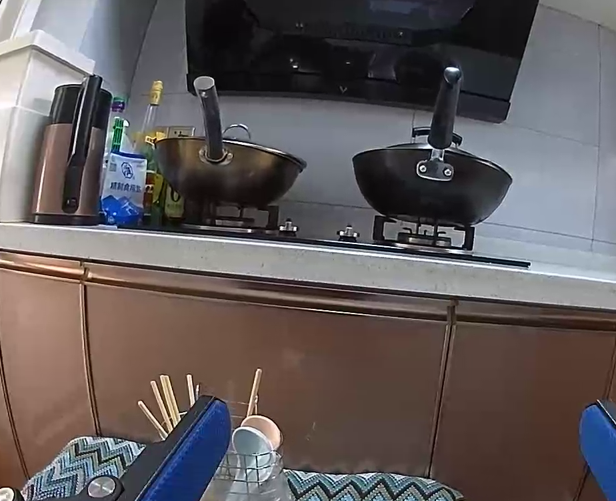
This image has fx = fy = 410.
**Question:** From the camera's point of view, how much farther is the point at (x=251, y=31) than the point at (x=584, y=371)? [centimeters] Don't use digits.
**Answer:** forty-four centimetres

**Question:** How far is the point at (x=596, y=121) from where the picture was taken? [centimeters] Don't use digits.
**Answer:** ninety-nine centimetres

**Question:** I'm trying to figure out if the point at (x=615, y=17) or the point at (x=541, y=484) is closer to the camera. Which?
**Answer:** the point at (x=541, y=484)

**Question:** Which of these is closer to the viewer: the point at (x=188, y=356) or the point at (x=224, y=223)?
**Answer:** the point at (x=188, y=356)

